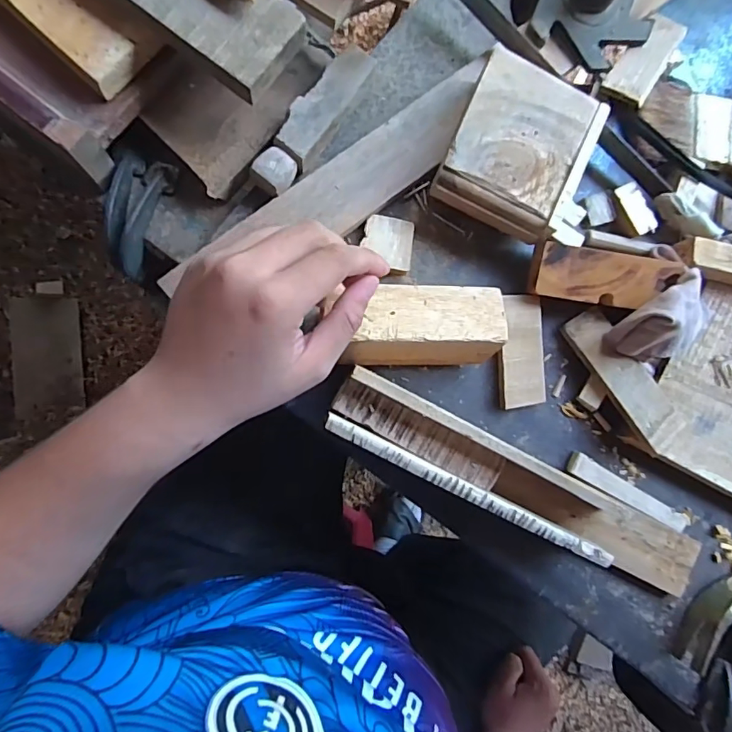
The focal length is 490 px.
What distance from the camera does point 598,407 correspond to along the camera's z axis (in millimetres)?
369

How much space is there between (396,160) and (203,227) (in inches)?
5.80

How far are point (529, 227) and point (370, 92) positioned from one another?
0.514 ft

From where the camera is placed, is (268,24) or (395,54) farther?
(395,54)

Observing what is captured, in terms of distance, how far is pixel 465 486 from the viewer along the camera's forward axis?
320mm

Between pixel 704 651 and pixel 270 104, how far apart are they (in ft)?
1.709

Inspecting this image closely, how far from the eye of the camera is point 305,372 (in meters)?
0.271

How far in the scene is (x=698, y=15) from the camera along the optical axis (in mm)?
416

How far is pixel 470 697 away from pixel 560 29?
66.0 cm

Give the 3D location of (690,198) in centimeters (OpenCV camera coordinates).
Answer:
(26.0, -13.3, 37.6)

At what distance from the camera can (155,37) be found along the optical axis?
1.014ft

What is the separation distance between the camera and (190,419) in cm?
26.7

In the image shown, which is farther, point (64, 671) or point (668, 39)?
point (668, 39)

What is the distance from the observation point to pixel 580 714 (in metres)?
1.154

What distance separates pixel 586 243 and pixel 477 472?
0.661 feet

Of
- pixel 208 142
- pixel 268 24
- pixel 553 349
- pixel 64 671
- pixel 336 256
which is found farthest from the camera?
pixel 553 349

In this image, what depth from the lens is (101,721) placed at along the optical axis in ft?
0.603

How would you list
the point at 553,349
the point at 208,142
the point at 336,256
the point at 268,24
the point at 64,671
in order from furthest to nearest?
the point at 553,349 > the point at 208,142 > the point at 268,24 > the point at 336,256 > the point at 64,671

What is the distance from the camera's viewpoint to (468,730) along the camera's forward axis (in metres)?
0.532

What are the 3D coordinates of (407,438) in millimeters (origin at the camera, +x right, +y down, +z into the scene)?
(30, 50, 335)

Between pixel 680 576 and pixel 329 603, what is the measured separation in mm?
282

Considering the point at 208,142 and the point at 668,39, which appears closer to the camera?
the point at 208,142

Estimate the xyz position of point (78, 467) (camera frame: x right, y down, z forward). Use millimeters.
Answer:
(-146, 52, 261)
